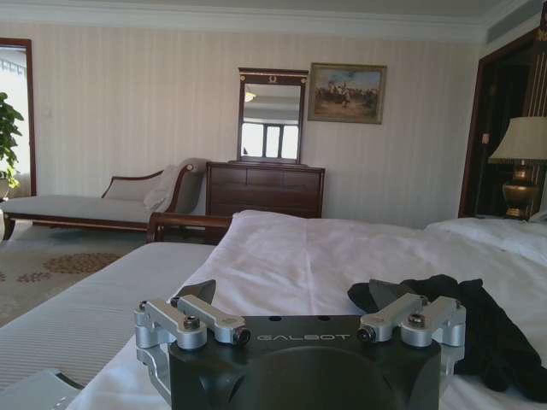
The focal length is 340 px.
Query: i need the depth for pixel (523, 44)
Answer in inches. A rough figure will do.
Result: I'd estimate 111 in.
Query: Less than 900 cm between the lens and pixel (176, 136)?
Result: yes
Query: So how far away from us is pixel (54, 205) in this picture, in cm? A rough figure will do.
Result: I'd say 318 cm.
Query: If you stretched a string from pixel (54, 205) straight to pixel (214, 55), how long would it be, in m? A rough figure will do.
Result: Around 2.21 m, point to point.
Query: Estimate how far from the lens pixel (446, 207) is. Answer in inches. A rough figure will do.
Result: 147 in, roughly.
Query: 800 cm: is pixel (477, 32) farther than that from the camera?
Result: no
